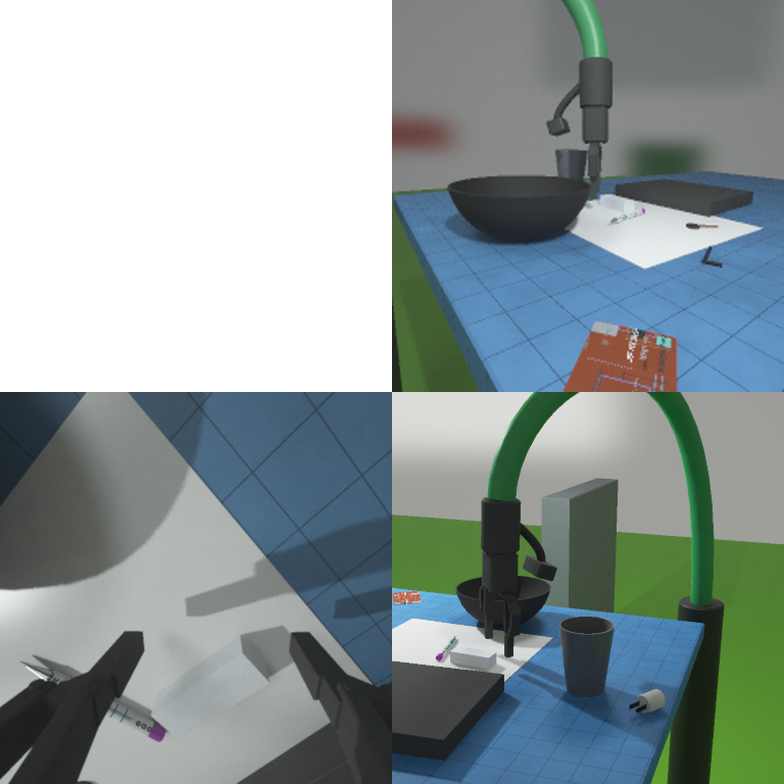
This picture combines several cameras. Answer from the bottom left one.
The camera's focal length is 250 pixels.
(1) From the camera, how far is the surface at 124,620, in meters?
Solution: About 0.15 m from the camera.
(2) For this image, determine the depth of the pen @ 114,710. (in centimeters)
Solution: It's about 16 cm away.
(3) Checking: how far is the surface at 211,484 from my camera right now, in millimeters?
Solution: That's 120 mm.
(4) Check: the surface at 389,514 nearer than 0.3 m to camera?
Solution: Yep
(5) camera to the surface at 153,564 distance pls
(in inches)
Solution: 5 in, roughly.
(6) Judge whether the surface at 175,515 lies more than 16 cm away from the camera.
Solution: Nope
